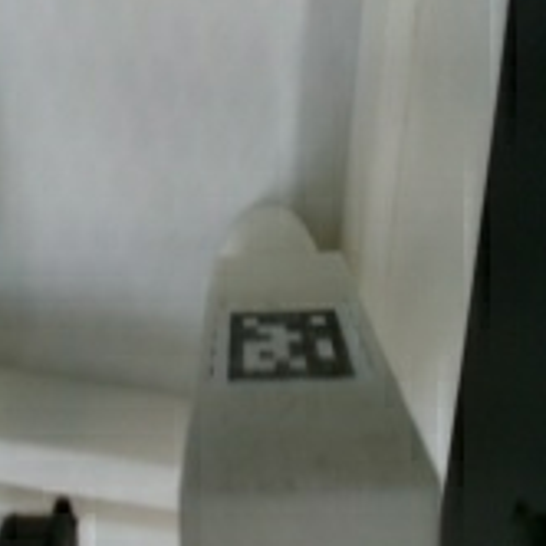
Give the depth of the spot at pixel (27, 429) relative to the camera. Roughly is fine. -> About 131 mm.
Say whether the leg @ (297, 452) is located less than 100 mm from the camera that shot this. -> Yes.
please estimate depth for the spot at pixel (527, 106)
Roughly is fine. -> About 152 mm.
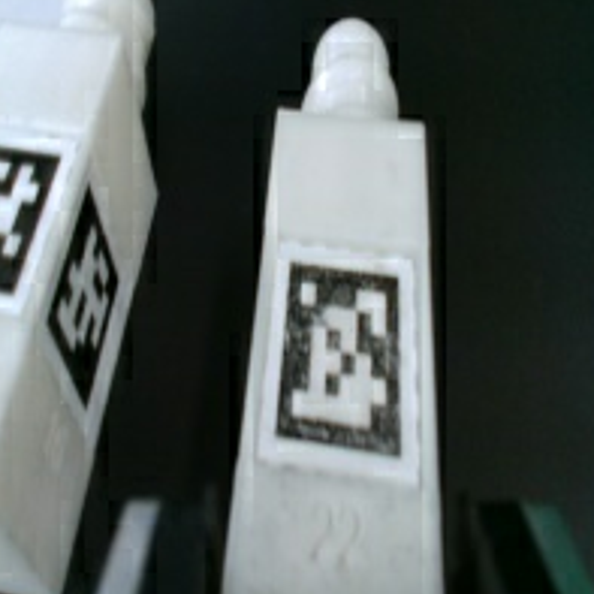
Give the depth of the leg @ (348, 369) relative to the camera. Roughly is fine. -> About 78 mm.
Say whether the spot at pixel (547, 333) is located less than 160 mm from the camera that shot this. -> Yes.
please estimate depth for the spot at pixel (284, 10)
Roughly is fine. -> About 159 mm.
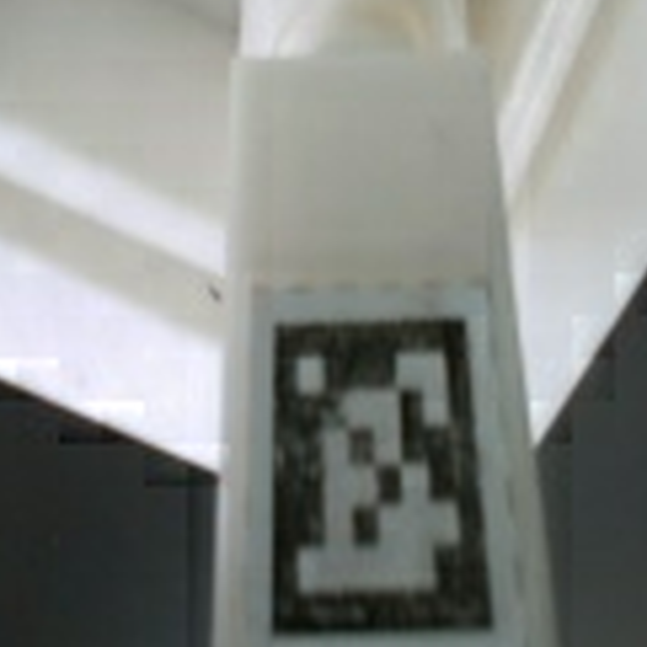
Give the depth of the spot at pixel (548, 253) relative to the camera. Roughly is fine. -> About 131 mm.
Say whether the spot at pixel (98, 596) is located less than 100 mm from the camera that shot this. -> No.
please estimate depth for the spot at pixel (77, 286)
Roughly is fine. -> About 131 mm.
